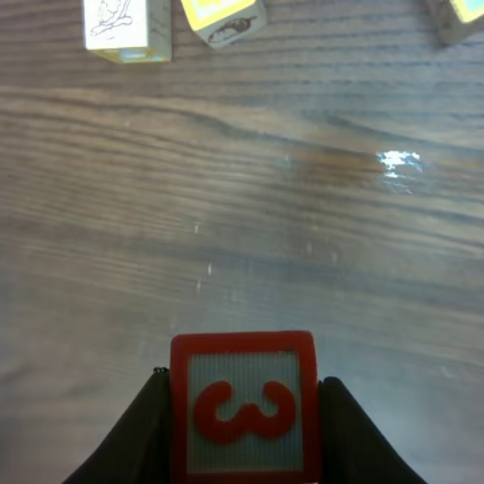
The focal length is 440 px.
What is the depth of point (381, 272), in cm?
21.3
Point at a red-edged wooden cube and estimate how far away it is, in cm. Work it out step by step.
Location: (244, 374)
Edges: (174, 409), (316, 407)
Span in the image = √((316 - 174)² + (409 - 407)²) = 142 px
Real span ≈ 2.7 cm
Distance = focal length × real span / span in the image = 440 × 2.7 / 142 = 8.4 cm
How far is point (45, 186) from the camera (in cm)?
24.2
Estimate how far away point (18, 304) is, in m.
0.26
